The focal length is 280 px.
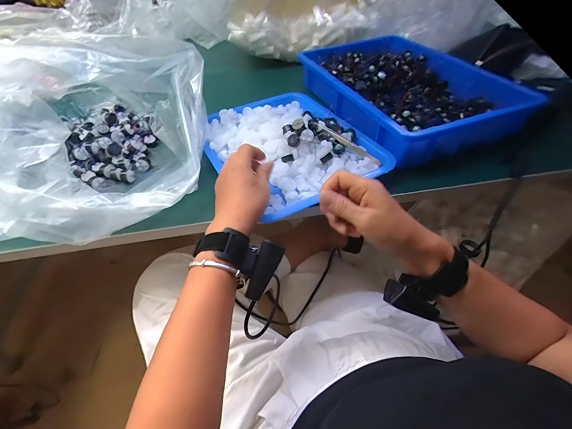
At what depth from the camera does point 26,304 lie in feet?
3.312

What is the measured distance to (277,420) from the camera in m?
0.362

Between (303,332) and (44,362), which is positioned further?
(44,362)

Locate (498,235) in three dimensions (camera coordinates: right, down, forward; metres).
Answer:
(0.493, 0.049, 0.658)

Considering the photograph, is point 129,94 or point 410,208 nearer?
point 129,94

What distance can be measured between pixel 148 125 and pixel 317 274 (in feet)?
1.483

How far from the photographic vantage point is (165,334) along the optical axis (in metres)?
0.248

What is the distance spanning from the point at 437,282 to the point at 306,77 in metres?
0.512

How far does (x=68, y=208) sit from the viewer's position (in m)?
0.341

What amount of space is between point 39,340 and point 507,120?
1.502m

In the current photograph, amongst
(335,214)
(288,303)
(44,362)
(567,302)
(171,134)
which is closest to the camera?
(335,214)

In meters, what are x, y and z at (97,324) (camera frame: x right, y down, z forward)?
(-0.773, 0.449, 1.159)

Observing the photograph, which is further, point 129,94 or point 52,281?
point 52,281

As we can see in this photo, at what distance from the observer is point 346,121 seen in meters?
0.519

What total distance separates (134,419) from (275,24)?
0.796 meters

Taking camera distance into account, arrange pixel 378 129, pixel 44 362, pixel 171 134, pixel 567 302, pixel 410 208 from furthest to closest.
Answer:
pixel 567 302, pixel 44 362, pixel 410 208, pixel 171 134, pixel 378 129

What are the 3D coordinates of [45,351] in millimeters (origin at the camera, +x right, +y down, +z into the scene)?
(-871, 495, 1026)

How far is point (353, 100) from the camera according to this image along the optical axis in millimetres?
497

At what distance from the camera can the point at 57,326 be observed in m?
1.069

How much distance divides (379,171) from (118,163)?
44.6 centimetres

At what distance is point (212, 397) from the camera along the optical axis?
0.238 meters

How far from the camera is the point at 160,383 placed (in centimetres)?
22.1

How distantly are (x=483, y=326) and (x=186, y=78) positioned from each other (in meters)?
0.565
